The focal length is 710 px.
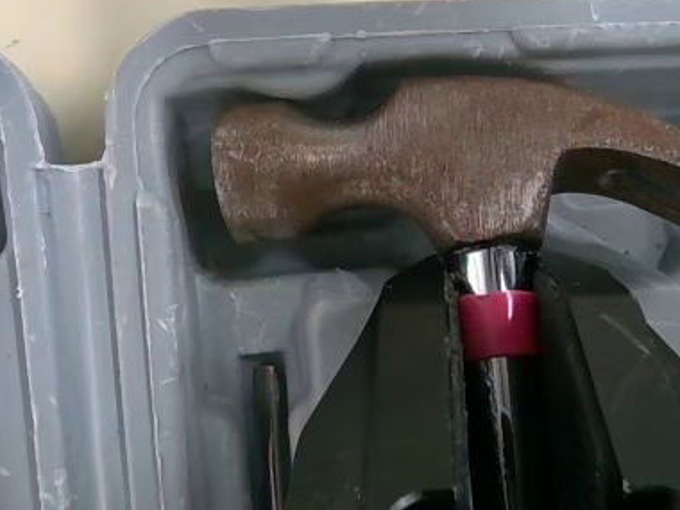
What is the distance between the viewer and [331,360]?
0.341 ft

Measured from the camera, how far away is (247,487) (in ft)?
0.343

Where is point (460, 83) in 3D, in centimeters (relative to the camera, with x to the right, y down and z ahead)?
(1.6, -2.3, 9.1)

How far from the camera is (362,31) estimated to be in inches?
3.74

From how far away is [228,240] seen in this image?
10.4 cm

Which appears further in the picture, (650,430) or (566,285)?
(566,285)

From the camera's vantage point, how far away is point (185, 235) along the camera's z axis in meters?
0.100

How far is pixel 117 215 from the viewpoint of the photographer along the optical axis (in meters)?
0.098

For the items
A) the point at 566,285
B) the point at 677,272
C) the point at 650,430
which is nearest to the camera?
the point at 650,430

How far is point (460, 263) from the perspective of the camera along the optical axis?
3.54 inches

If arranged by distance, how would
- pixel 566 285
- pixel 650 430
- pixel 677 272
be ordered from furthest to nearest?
pixel 677 272 → pixel 566 285 → pixel 650 430

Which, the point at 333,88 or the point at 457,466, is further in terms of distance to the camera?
the point at 333,88

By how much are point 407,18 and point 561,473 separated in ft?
0.203

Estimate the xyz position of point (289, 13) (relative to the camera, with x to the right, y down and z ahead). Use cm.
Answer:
(-0.7, -3.3, 9.5)

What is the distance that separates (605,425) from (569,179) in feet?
0.130

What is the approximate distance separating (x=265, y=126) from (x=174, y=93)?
13mm

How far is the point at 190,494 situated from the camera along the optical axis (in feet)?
0.334

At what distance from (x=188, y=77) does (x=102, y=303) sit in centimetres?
3.2

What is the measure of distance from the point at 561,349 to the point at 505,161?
0.026 meters

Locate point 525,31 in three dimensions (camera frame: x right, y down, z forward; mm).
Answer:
(26, -32, 95)

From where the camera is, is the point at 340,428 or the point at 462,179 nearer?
the point at 340,428

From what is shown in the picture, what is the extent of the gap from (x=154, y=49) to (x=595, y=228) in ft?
0.234

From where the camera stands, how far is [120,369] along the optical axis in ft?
0.326
